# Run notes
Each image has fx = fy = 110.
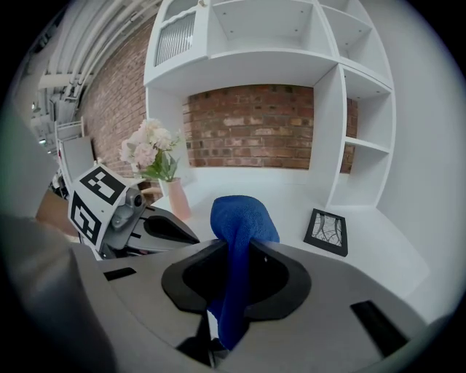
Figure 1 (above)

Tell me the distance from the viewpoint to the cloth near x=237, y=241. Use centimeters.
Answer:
9.9 cm.
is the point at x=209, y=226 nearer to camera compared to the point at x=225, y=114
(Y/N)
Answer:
Y.
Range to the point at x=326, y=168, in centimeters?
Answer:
34.8 cm.
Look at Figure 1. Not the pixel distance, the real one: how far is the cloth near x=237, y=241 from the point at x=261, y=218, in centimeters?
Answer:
3.3 cm.
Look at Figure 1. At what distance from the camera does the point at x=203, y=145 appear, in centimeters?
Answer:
65.8 cm.
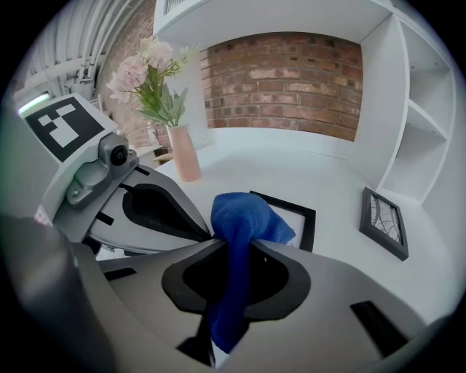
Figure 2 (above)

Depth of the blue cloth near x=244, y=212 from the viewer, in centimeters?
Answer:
11.0 cm.
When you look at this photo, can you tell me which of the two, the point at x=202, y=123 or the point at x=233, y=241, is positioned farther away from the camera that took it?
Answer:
The point at x=202, y=123.
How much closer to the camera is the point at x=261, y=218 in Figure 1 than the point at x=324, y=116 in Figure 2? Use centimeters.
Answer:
25.4 cm.
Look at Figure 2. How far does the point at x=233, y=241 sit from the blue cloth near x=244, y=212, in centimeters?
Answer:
3.0 cm.
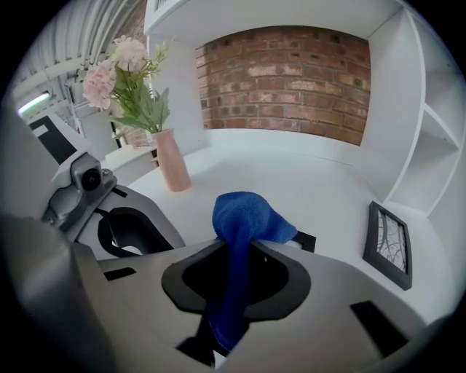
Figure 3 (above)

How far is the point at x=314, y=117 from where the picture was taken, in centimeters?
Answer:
35.7 cm.
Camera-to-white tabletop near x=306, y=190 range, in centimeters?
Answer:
21.7 cm.
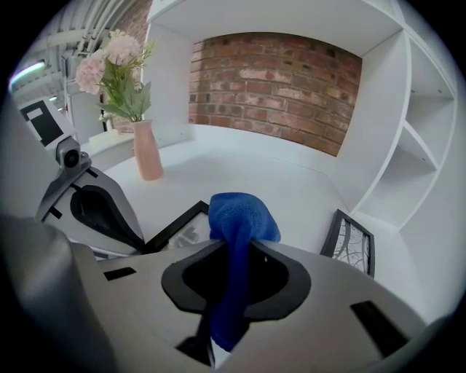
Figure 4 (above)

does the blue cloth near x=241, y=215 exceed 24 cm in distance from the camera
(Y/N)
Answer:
N.
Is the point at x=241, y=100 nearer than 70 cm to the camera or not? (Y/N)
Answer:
Y.
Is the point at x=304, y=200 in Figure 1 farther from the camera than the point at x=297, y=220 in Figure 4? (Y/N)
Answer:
Y.
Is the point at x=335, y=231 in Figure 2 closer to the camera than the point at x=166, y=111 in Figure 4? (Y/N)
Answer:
Y.
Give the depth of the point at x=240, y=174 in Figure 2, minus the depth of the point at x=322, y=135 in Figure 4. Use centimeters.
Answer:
-10.9 cm.
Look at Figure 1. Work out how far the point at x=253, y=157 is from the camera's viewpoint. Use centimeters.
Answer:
63.4 cm.
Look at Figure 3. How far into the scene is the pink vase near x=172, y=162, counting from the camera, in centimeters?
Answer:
19.9 cm.
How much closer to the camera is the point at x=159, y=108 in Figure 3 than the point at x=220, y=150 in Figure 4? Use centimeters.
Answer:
29.2 cm.
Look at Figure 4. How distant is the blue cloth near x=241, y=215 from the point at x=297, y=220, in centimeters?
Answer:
13.5 cm.
